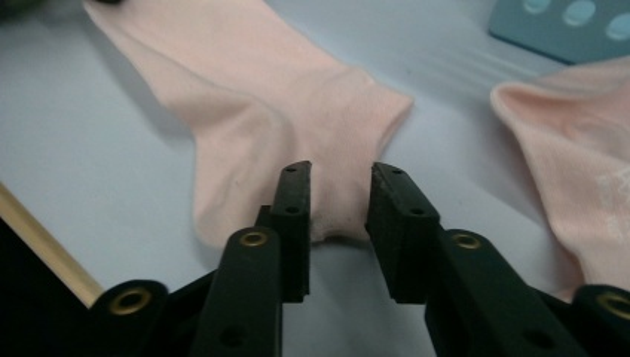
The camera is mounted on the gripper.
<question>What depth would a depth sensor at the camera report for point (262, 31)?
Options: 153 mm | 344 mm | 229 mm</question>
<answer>153 mm</answer>
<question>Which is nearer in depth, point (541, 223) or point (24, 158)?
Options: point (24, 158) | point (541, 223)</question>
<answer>point (541, 223)</answer>
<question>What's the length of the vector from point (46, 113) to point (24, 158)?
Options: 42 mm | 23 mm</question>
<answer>23 mm</answer>
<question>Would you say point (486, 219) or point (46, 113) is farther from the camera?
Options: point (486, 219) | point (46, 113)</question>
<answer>point (46, 113)</answer>
